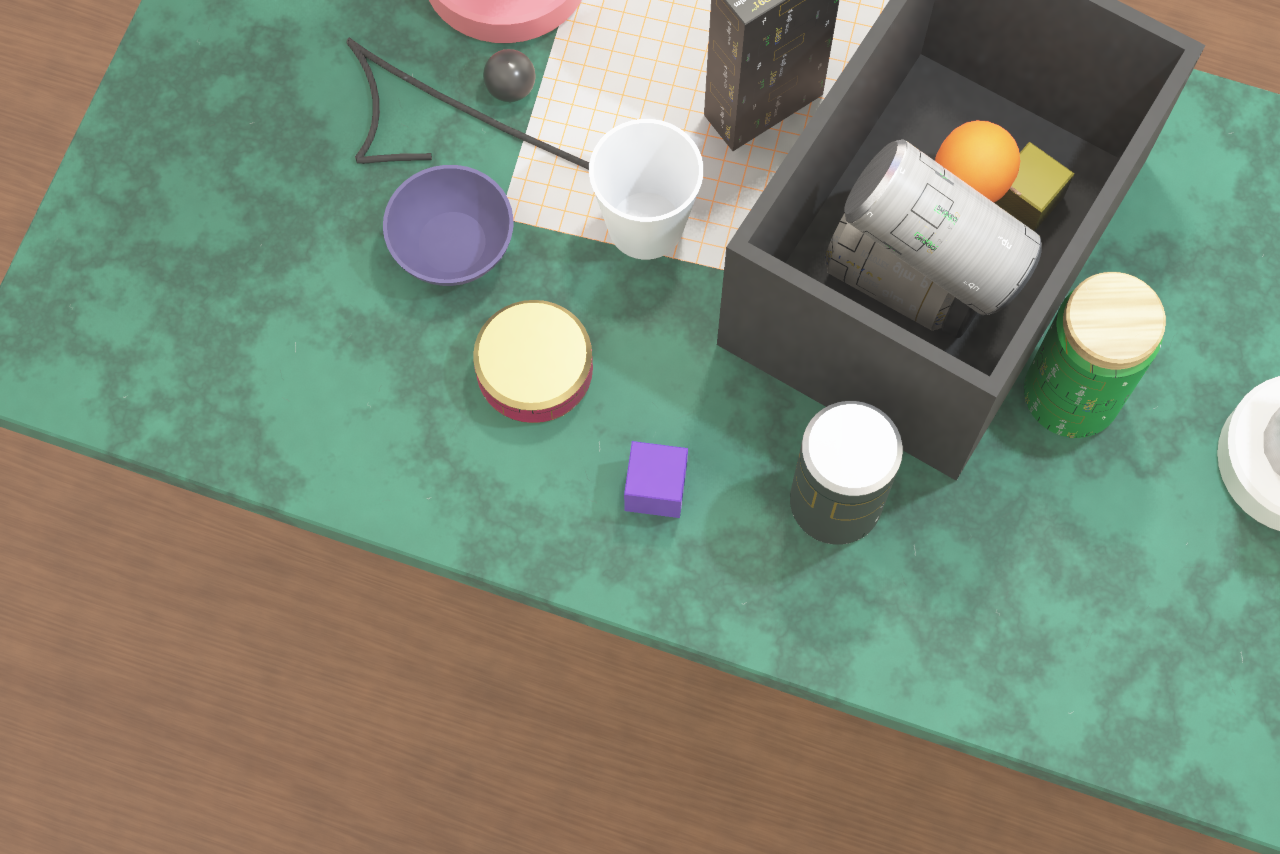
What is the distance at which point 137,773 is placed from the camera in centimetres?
211.2

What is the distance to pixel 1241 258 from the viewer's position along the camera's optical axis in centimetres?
148.6

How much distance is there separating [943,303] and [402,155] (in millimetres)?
425

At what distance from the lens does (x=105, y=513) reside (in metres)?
2.21

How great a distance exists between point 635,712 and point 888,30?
979mm

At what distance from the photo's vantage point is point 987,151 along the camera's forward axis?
1390 mm

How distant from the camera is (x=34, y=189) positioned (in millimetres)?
2343

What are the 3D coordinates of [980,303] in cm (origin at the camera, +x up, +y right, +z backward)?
(8.3, 22.9, -133.8)

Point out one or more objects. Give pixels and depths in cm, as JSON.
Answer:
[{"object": "can", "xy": [943, 228], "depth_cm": 130.9}, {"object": "ball", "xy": [509, 75], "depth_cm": 149.6}]

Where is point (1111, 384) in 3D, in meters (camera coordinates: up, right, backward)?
(0.028, 0.315, -1.331)

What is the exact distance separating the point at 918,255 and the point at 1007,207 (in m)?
0.19

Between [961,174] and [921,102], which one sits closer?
[961,174]

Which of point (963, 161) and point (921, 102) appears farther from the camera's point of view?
point (921, 102)

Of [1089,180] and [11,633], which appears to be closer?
[1089,180]

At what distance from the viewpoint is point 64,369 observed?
1456 mm

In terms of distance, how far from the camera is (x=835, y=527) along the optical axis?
4.491 ft

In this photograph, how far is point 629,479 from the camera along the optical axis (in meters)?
1.39

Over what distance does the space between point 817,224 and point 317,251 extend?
37.4 centimetres
